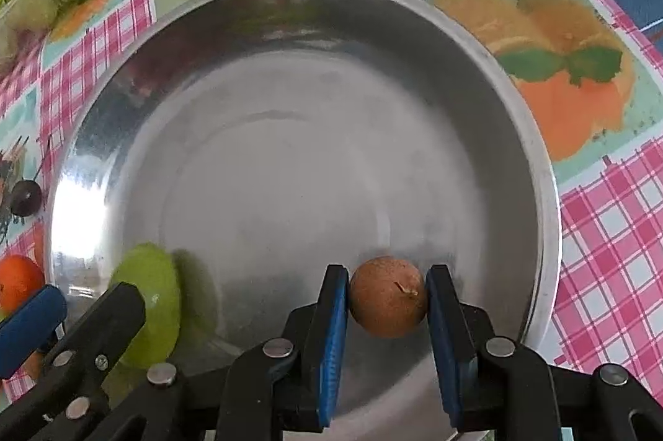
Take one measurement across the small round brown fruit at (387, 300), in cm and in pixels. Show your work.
True size ≈ 2.6 cm
Endpoints: (387, 254), (387, 338)
Apparent size = 338 - 254 = 84 px
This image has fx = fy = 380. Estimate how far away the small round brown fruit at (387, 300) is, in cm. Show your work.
Depth = focal length × true size / apparent size = 380 × 2.6 / 84 = 11.8 cm
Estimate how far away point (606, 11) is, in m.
0.177
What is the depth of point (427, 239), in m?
0.155
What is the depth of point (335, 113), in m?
0.175
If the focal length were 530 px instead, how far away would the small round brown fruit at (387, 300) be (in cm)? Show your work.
Depth = focal length × true size / apparent size = 530 × 2.6 / 84 = 16.4 cm
